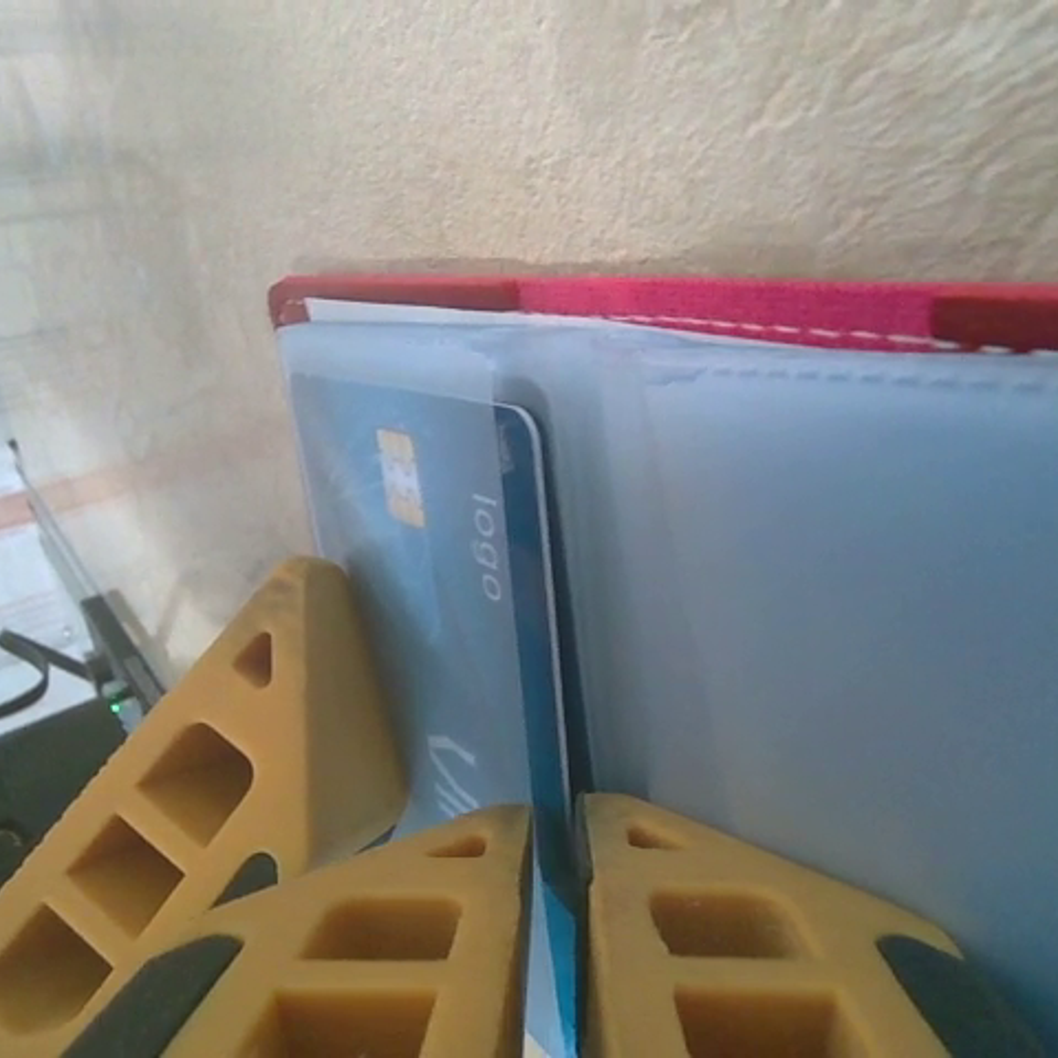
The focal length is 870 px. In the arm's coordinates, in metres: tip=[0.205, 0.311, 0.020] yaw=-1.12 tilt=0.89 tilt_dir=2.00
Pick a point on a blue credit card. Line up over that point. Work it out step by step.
Blue credit card: pixel (430, 483)
Where the gripper would land: (561, 836)
Offset right in the picture ≈ -0.021 m
Offset up in the picture ≈ 0.036 m
Picture right, in the arm's axes = (cos(yaw), sin(yaw)) = (cos(-1.12), sin(-1.12)) = (0.436, -0.900)
Picture up, in the arm's axes = (-sin(yaw), cos(yaw)) = (0.900, 0.436)
Move = offset right * picture right + offset up * picture up = -0.021 * (0.436, -0.900) + 0.036 * (0.900, 0.436) = (0.023, 0.035) m
New position = tip + move = (0.205, 0.311) + (0.023, 0.035) = (0.228, 0.346) m
Length of the move = sqrt(0.023^2 + 0.035^2) = 0.042 m
Lined up to begin with (within 0.02 m)? 0.042 >= 0.02, so no
